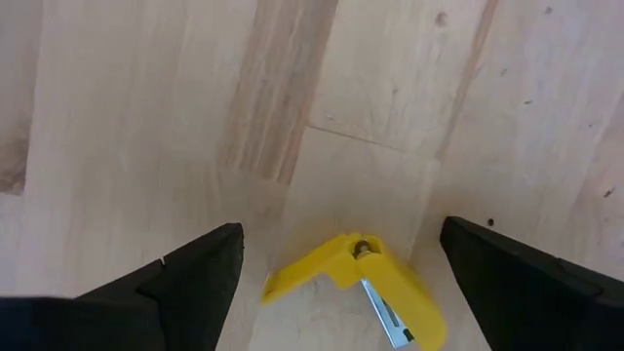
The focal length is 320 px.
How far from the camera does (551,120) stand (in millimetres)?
83

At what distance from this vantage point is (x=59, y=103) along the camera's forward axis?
0.270ft

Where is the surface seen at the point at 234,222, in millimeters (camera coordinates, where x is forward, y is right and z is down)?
(92, -23, 13)

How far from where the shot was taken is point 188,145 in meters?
0.085

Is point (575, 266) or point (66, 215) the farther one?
point (66, 215)

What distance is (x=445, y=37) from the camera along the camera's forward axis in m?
0.077

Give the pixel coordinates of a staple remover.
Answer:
(356, 283)

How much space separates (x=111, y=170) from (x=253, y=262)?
48mm

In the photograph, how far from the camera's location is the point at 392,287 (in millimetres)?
87

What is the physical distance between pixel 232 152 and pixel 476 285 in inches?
3.03

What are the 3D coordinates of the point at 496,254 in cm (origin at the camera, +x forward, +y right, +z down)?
(8.0, 4.7, 1.9)

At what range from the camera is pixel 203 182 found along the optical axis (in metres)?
0.088

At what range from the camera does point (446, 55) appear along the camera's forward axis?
0.078 m

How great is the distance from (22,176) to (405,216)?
0.108 meters

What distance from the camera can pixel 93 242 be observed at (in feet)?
0.307

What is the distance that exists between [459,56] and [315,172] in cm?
4.7
